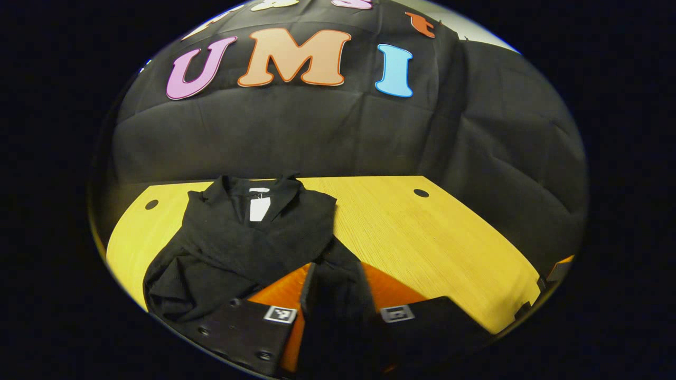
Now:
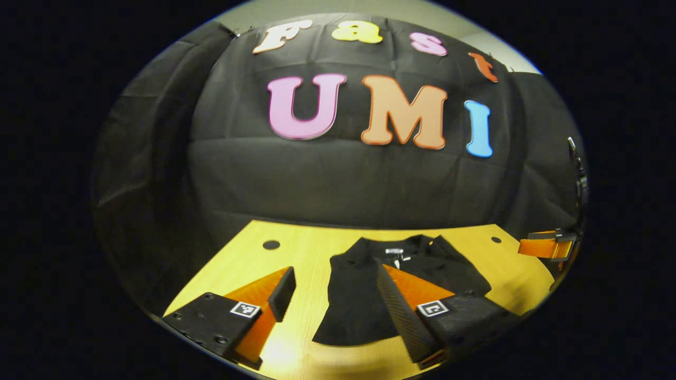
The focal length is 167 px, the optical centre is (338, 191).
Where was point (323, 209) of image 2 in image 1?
[203, 164]
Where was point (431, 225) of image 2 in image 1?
[333, 172]
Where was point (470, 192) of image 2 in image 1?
[379, 135]
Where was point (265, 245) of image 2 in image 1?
[147, 206]
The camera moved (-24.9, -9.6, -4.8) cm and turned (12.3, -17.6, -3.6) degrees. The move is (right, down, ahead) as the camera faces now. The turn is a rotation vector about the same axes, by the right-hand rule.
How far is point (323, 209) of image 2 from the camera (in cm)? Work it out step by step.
Same point in image 1: (203, 164)
Lens distortion: too large to triangulate
Depth ≈ 61.0 cm
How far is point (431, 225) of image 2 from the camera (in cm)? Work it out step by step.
Same point in image 1: (333, 172)
Lens distortion: too large to triangulate
Depth ≈ 62.5 cm
